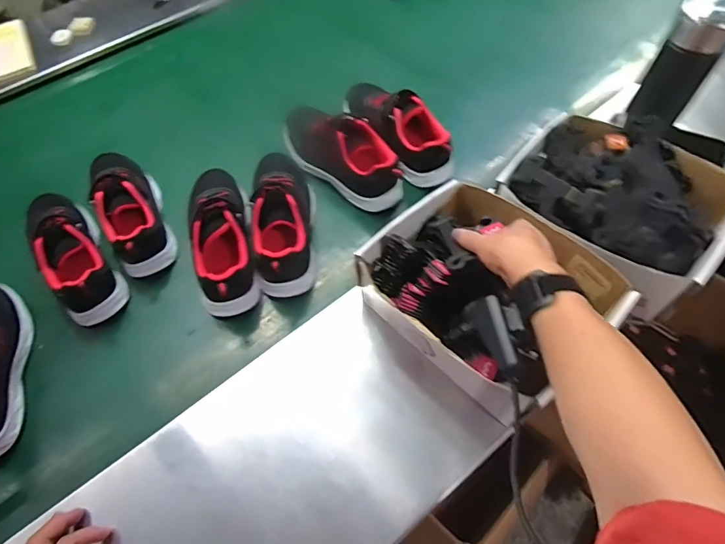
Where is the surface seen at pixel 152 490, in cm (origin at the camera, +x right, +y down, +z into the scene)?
(-22.2, 23.0, 45.1)

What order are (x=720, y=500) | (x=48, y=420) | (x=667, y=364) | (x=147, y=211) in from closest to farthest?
(x=720, y=500), (x=48, y=420), (x=147, y=211), (x=667, y=364)

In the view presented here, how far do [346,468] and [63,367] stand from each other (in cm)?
37.9

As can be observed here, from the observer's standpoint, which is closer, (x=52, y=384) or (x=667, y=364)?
(x=52, y=384)

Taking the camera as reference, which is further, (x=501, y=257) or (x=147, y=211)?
(x=147, y=211)

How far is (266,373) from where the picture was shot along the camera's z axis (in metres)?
0.529

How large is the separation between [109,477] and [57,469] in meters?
0.066

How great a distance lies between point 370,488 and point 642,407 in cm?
27.4

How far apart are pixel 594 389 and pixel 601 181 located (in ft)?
1.054

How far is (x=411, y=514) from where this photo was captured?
0.439 meters

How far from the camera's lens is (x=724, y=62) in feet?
3.614

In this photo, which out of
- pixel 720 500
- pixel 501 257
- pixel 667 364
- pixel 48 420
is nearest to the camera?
pixel 720 500

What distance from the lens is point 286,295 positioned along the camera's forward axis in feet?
1.958

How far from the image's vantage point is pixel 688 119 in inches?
46.10

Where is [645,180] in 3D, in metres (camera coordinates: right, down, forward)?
(0.309, -0.102, 0.530)

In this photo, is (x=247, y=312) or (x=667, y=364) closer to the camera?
(x=247, y=312)

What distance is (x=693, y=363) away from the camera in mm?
993

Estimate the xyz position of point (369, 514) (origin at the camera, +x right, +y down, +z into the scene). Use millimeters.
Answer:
(5, 233, 434)

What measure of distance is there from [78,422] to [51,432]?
33mm

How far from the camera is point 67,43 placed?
0.880m

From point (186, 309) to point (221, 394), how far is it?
0.431 ft

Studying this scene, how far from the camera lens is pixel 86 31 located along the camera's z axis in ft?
2.962

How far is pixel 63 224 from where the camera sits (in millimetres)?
549
